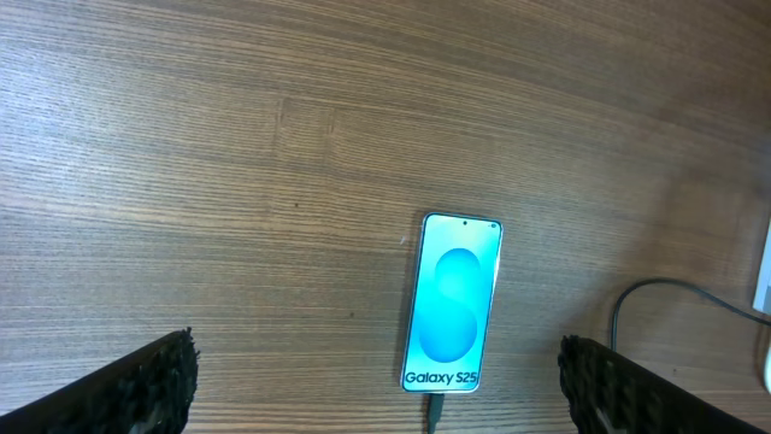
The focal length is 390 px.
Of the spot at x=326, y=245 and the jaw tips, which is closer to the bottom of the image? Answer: The jaw tips
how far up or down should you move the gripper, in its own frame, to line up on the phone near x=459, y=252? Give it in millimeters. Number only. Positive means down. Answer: 90
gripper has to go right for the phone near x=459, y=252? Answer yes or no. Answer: Yes
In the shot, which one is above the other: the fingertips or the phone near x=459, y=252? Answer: The phone near x=459, y=252
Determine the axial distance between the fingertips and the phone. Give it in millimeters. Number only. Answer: 198
